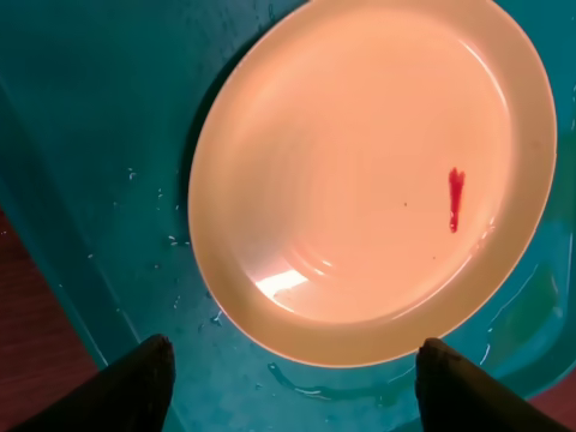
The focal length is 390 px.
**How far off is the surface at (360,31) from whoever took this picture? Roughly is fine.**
Approximately 168 mm

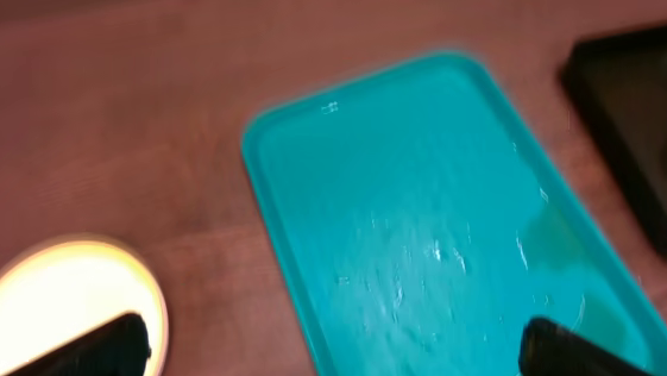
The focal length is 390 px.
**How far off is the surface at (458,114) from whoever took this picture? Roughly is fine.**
Approximately 443 mm

